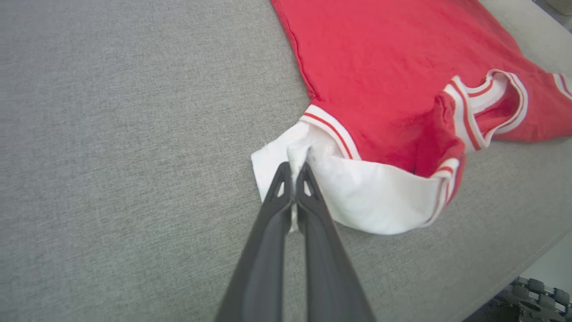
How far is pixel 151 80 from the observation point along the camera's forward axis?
0.173 metres

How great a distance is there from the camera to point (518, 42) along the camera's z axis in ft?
0.965

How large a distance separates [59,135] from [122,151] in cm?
4.8

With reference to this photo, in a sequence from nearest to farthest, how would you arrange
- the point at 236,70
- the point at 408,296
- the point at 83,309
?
the point at 83,309
the point at 408,296
the point at 236,70

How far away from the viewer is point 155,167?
0.481 feet

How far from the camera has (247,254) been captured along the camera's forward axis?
61 millimetres

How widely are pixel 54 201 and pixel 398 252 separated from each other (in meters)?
0.233

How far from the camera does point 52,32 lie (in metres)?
0.184

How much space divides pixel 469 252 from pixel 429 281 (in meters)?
0.045

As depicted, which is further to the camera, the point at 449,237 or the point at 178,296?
the point at 449,237

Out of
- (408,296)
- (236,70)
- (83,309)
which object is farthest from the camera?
(236,70)

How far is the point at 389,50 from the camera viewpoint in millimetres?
223

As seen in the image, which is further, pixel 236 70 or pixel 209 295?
pixel 236 70

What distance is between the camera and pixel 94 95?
0.530ft

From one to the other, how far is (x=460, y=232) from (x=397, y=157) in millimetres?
80

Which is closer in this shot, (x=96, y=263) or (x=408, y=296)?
(x=96, y=263)

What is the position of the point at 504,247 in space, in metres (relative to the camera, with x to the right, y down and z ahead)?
(0.186, 0.079, 0.174)

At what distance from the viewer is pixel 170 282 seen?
126 mm

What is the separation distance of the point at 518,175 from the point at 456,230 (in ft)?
0.330

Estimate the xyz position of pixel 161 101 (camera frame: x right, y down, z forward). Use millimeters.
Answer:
(-95, -40, 166)

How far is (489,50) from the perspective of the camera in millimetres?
256

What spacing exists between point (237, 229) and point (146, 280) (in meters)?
0.059

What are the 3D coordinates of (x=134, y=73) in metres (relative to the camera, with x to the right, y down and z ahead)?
(-0.122, -0.066, 0.174)
